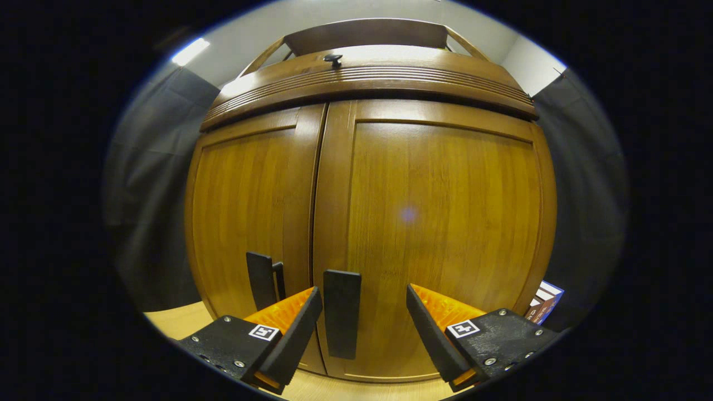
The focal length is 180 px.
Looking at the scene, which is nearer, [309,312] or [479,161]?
[309,312]

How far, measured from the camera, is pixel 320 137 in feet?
0.598

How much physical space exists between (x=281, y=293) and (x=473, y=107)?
0.338m

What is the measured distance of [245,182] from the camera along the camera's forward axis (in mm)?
197

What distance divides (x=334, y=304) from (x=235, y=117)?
32.9cm

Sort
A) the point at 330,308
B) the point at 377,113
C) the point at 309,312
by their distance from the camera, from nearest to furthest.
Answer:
the point at 309,312, the point at 330,308, the point at 377,113

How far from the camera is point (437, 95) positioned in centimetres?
15.8

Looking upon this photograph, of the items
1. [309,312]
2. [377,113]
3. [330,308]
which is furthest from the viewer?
[377,113]

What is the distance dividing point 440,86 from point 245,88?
322 mm

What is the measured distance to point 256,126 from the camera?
199 mm

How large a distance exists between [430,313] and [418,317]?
0.016 meters

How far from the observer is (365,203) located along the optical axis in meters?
0.170

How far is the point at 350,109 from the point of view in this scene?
0.178m

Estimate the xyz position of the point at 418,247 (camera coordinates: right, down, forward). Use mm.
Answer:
(57, 46, 157)

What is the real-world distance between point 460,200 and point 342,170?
122 millimetres

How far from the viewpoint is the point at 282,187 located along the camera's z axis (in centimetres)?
18.7

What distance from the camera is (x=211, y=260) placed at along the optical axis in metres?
0.205

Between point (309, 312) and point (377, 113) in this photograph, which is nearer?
point (309, 312)

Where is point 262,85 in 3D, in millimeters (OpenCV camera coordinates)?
(-160, -227, 200)

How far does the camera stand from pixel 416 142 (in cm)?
16.3

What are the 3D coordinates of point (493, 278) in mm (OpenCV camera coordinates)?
(145, 90, 134)

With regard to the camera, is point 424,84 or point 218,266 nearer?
point 424,84

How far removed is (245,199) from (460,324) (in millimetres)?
255
